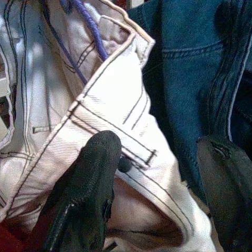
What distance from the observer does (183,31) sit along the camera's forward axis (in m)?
0.19

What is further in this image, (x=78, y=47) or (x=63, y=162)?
(x=78, y=47)

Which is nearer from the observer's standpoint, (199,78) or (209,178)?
(209,178)

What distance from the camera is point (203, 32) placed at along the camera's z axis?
18.8 cm

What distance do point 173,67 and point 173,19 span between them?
0.04 m

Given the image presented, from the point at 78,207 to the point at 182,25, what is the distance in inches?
7.32

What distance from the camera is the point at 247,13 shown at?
15.6 cm

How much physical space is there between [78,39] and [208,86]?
0.12 metres

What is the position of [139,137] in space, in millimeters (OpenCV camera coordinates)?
(8, 6, 122)

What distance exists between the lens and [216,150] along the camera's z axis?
8.0 cm

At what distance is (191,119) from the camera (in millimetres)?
204

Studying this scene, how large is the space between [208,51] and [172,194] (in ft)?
0.44

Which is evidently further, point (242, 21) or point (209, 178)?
point (242, 21)

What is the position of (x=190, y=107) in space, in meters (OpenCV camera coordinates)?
(0.062, -0.017, 0.203)

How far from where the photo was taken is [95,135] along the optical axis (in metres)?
0.09

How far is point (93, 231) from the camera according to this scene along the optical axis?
2.71 inches

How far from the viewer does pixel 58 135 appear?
11.4 centimetres
